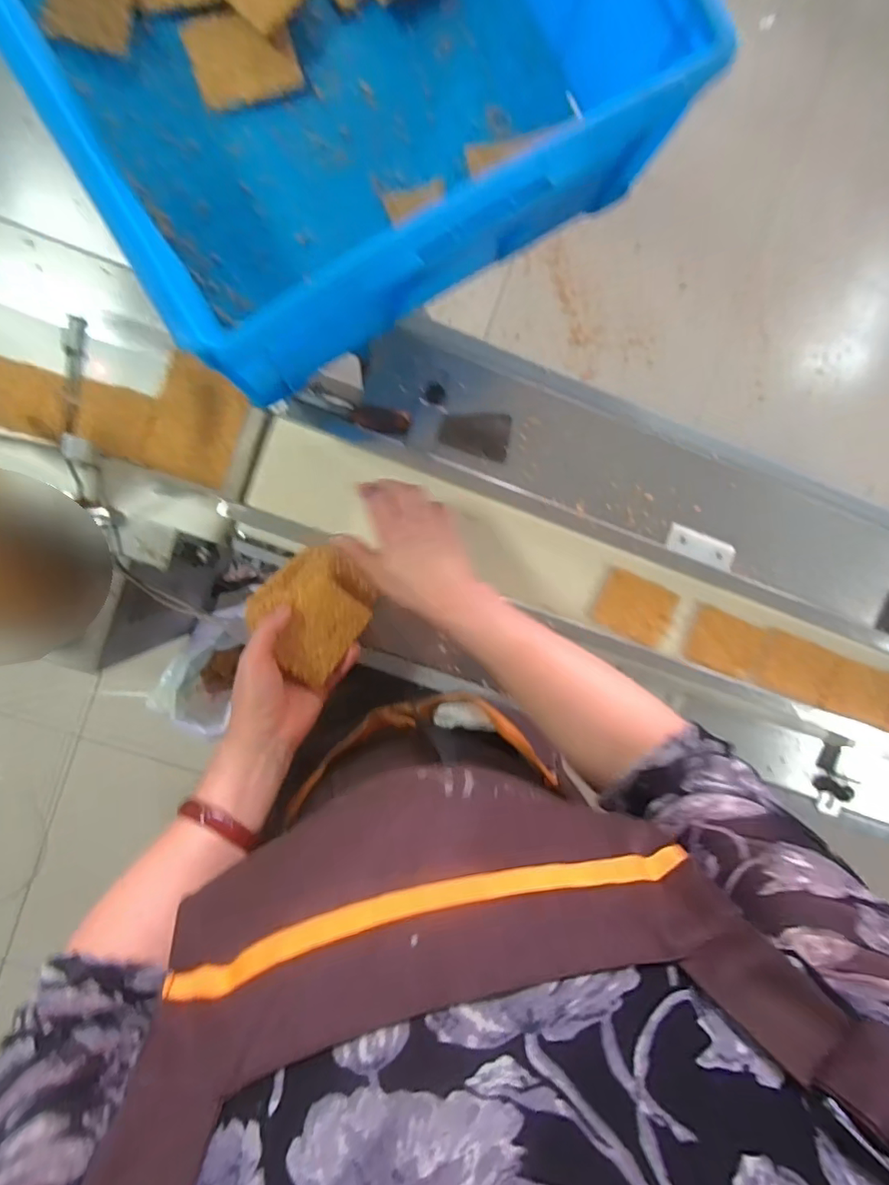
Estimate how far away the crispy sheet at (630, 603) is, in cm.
63.5
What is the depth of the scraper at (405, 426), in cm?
58.7
